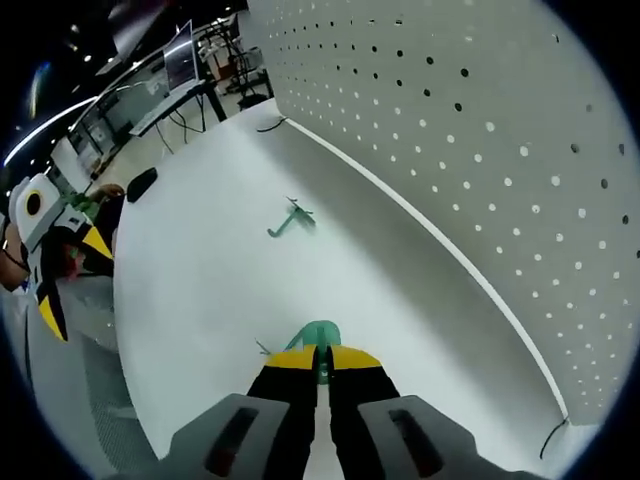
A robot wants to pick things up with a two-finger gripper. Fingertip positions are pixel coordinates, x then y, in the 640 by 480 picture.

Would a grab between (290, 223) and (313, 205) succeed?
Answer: Yes

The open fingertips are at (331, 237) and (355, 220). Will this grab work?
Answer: No

